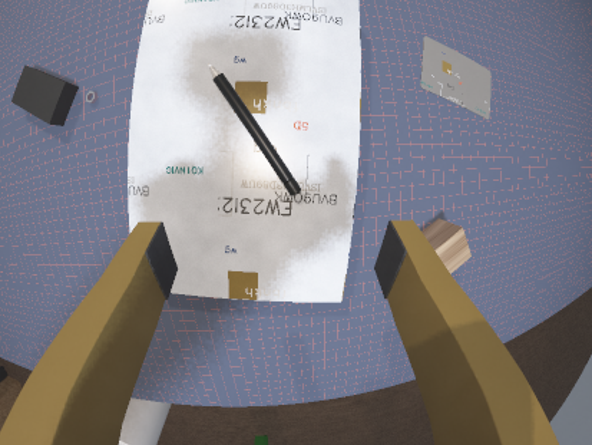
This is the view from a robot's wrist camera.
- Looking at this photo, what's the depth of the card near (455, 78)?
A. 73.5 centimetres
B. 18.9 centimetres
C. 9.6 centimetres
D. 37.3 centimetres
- B.
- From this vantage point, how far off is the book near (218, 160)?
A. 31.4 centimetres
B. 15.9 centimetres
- B.
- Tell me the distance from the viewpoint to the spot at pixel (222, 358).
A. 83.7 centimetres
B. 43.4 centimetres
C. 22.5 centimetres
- C.
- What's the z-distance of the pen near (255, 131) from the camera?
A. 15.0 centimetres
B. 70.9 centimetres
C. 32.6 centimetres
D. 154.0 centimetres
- A.
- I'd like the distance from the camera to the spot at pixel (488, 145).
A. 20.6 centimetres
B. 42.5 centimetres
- A.
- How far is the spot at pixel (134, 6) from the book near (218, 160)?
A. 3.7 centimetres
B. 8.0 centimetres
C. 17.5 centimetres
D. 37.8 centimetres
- C.
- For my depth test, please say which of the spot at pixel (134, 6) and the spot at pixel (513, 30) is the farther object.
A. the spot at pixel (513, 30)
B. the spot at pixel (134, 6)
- A.
